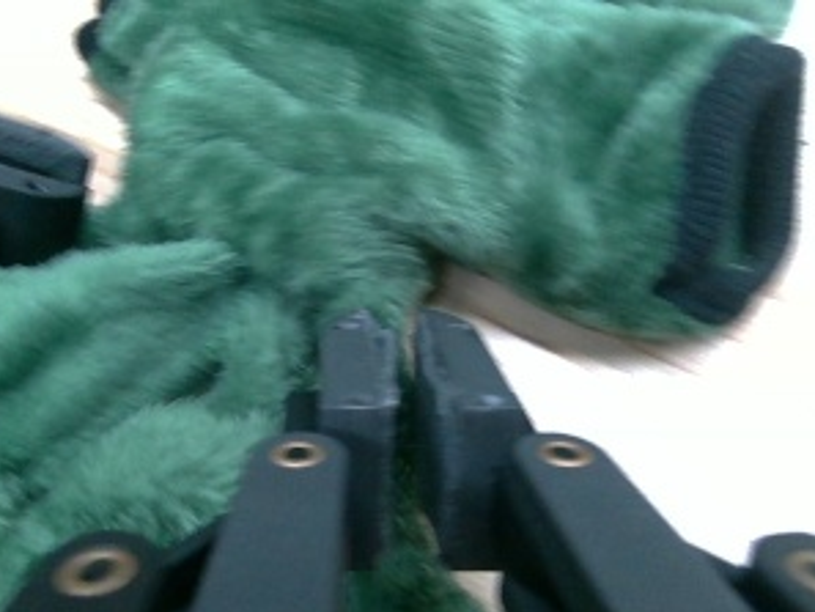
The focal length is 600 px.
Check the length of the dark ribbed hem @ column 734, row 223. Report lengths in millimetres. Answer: 47
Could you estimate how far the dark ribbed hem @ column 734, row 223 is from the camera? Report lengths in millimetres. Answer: 103
